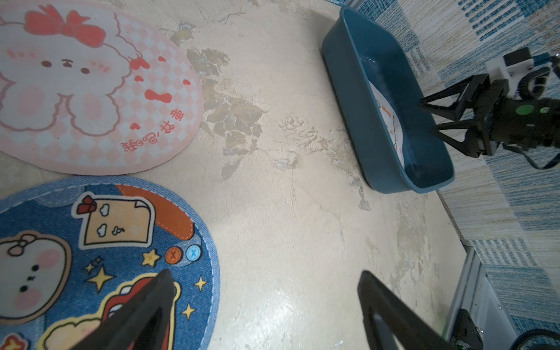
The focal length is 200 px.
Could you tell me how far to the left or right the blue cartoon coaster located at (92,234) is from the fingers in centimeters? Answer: Left: 13.4 centimeters.
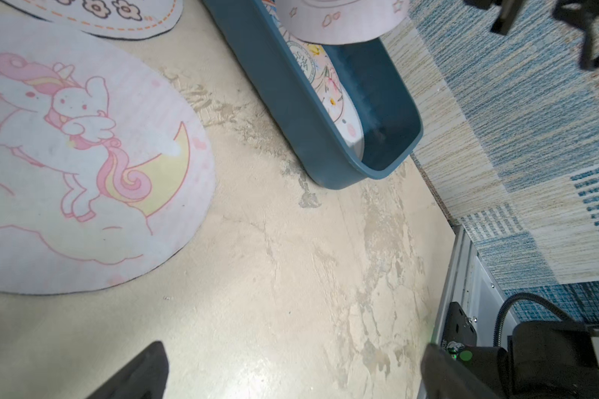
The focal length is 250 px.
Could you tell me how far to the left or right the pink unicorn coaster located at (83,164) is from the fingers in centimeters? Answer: Left: 13.9 centimeters.
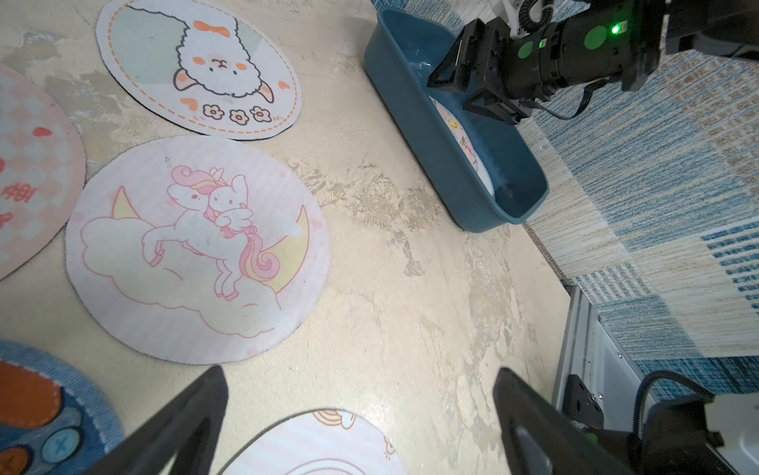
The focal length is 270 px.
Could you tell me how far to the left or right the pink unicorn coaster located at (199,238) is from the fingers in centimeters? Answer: Left: 12.6 centimeters.
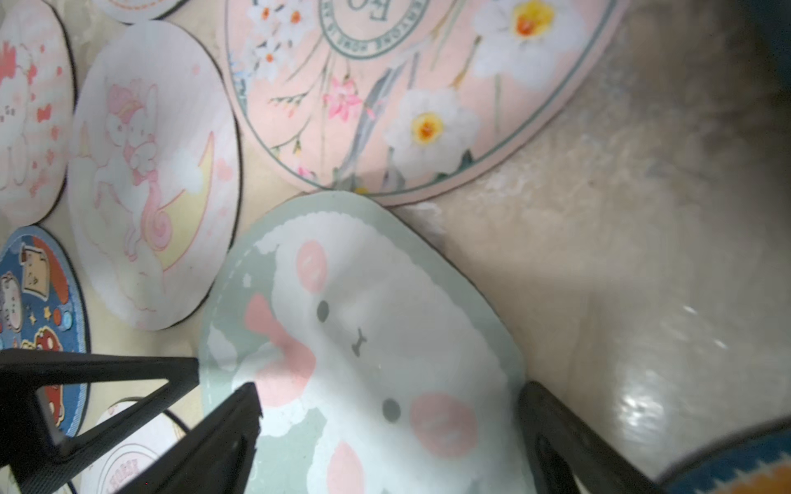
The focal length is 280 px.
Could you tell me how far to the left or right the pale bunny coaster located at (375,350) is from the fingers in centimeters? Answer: Left: 0.8 centimeters.
